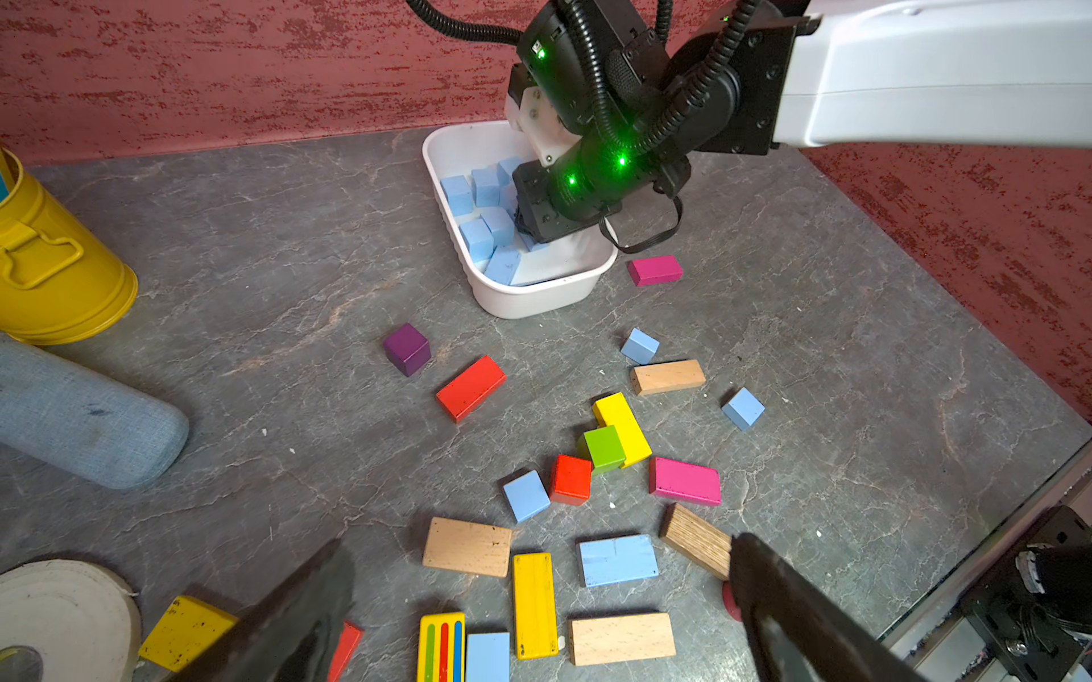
> In a horizontally mirrored copy of this shot, the brown block at pixel (468,548) sits on which side of the blue cube at pixel (741,408), left or right?
Right
> If the brown block at pixel (468,548) is towed to the left on screen, is it being pulled toward the blue cube at pixel (741,408)?
No
